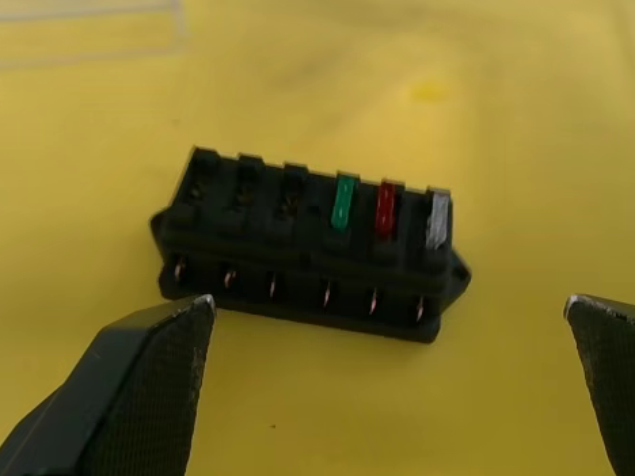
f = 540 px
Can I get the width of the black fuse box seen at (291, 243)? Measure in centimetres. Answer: It's about 4.5 centimetres across.
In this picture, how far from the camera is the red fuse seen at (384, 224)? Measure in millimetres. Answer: Its depth is about 153 millimetres.
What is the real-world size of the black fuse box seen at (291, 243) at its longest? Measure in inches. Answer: My estimate is 4.2 inches.
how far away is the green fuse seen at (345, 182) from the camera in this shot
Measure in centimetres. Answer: That's 15.9 centimetres.
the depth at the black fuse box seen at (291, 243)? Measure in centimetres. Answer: It's 15.4 centimetres away.
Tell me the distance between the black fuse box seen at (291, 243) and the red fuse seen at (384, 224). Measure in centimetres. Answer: approx 2.7 centimetres
